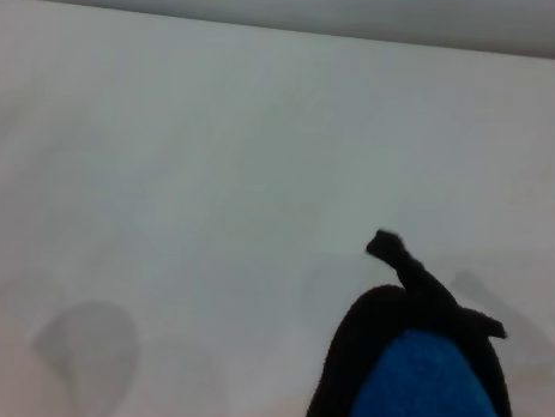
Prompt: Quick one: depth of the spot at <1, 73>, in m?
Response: Roughly 0.52 metres.

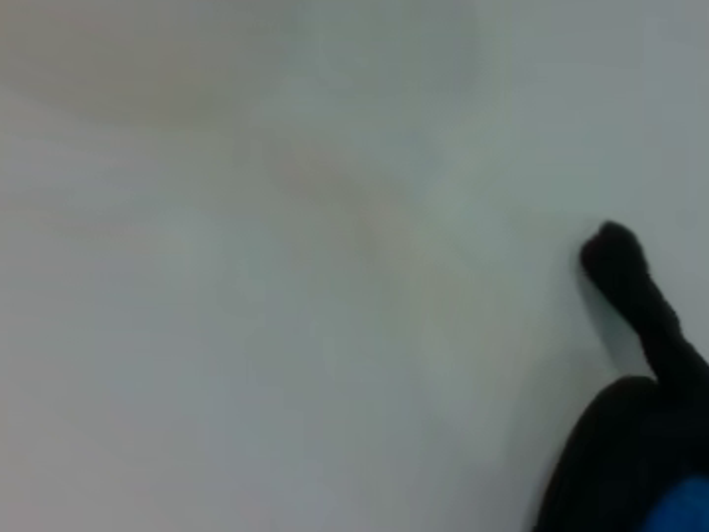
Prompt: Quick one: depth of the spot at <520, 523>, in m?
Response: Roughly 0.19 metres.

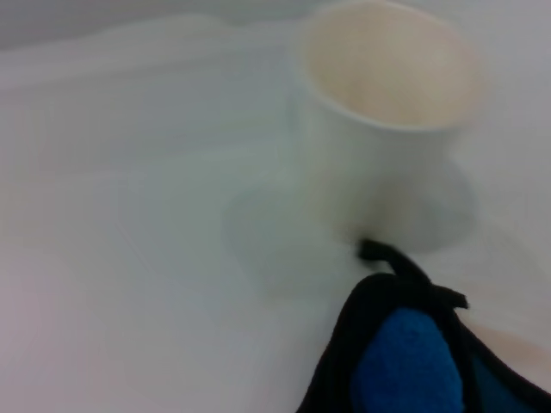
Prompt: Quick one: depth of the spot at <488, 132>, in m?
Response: Roughly 0.28 metres.

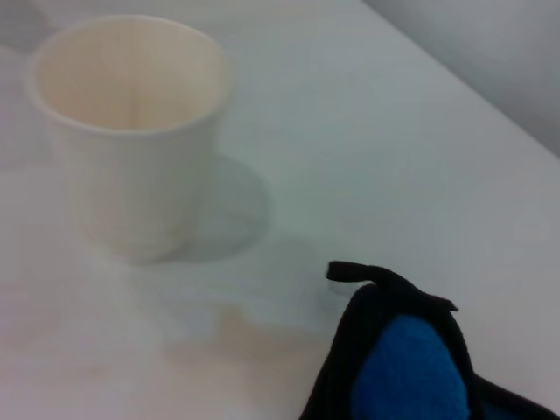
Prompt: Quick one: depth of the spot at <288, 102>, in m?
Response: Roughly 0.32 metres.

